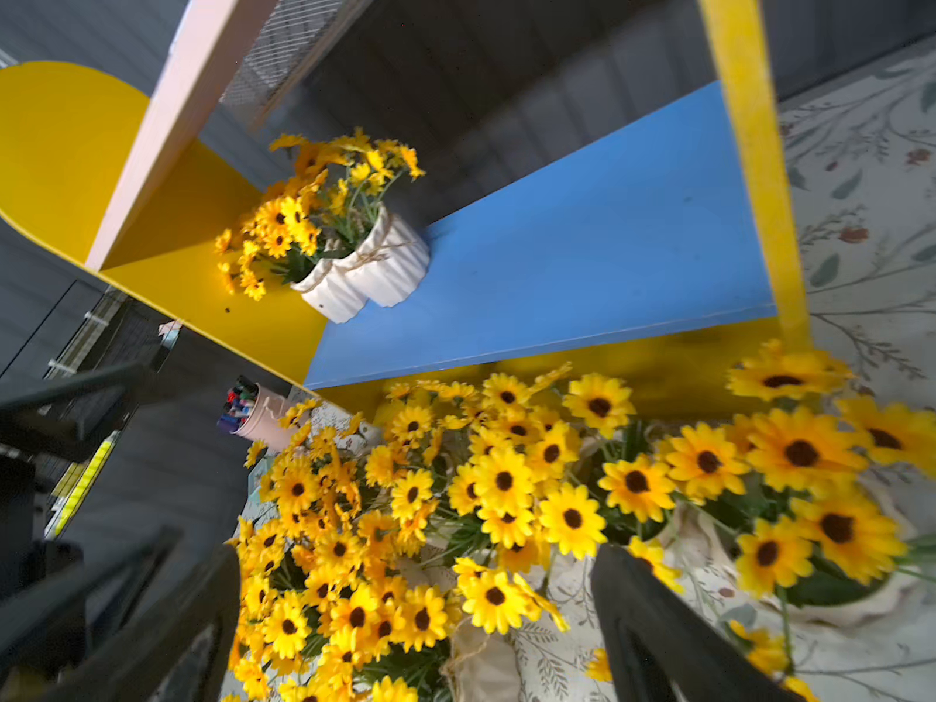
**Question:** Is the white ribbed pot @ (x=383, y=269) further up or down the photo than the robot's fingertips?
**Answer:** Up

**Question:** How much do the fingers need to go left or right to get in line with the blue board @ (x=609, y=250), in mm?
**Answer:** Right by 139 millimeters

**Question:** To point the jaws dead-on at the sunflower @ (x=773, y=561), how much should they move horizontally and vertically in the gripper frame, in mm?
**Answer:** Right by 155 millimeters / down by 71 millimeters

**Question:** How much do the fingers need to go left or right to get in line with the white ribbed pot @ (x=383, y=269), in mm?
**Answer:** Left by 48 millimeters

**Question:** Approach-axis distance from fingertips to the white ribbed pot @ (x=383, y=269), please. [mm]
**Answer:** 364 millimeters

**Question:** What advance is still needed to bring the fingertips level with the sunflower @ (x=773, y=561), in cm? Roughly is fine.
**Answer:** 6 centimeters

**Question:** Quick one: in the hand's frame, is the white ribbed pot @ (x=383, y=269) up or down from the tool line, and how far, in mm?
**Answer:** Down by 38 millimeters

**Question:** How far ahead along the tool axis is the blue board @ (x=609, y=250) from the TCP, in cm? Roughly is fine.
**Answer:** 24 centimeters

